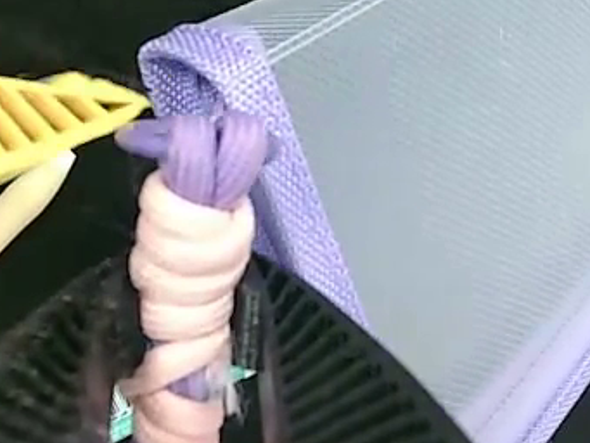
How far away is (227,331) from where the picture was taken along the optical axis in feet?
0.395

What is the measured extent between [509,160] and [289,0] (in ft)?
0.291

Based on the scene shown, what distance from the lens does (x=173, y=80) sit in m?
0.144

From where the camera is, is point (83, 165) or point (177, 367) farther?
point (83, 165)

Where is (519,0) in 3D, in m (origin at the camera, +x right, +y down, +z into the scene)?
(0.073, -0.072, 0.257)

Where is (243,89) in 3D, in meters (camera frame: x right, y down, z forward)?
(-0.009, -0.024, 0.139)

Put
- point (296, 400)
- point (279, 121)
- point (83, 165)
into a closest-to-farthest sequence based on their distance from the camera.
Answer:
point (296, 400), point (279, 121), point (83, 165)

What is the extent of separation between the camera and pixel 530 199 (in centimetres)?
26.9

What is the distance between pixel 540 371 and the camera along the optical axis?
0.274 metres

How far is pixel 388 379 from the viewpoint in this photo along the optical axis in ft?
0.322

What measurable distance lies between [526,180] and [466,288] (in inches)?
1.71

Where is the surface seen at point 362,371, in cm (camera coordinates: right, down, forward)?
(0.8, 1.9, 10.0)

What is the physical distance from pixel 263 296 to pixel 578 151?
196 mm

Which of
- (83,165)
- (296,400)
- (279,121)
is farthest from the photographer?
(83,165)

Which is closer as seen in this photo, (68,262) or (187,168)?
(187,168)

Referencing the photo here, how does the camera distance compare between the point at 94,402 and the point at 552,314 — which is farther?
the point at 552,314

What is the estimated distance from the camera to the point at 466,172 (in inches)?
9.70

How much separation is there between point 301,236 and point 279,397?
56mm

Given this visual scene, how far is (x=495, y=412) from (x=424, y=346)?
35mm

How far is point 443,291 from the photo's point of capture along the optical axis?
0.816ft

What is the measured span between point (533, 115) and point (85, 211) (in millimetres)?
149

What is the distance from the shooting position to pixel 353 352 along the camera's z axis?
10.3cm

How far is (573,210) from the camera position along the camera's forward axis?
28.0 cm
